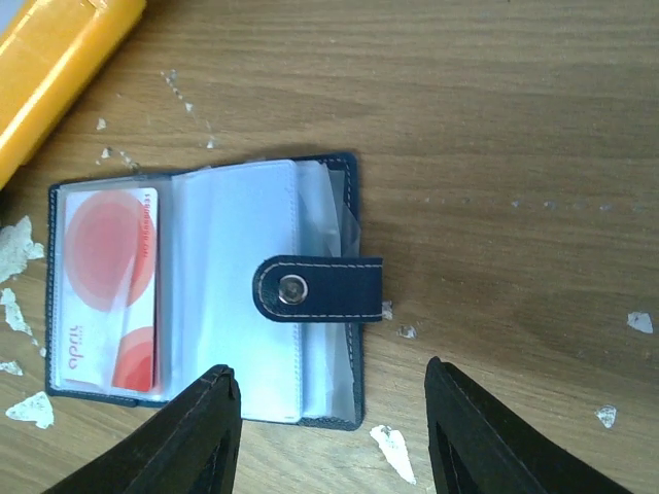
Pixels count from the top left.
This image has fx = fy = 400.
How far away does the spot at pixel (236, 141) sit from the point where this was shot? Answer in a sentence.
It's 17.1 centimeters away.
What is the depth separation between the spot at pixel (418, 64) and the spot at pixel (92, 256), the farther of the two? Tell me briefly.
Close to 3.0 centimeters.
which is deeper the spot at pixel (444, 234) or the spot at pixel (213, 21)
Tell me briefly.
Looks like the spot at pixel (213, 21).
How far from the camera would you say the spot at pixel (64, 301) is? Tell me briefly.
Around 18.3 centimeters.
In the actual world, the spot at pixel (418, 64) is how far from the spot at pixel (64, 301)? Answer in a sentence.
It comes to 18.3 centimeters.
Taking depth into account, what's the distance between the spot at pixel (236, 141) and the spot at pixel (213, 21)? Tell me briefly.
Best guess: 5.7 centimeters.
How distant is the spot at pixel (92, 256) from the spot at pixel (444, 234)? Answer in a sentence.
It comes to 15.1 centimeters.
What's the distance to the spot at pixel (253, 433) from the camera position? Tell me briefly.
Estimated at 16.4 centimeters.
